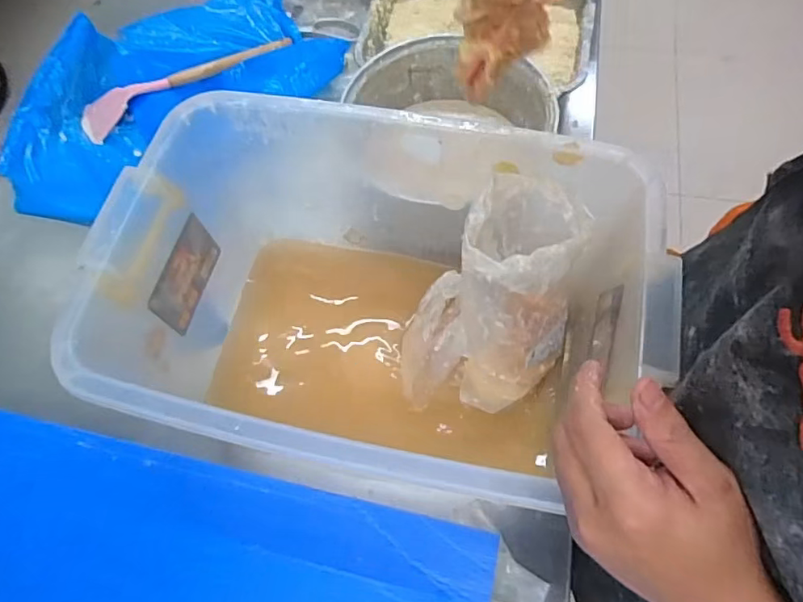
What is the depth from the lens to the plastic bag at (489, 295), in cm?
48.1
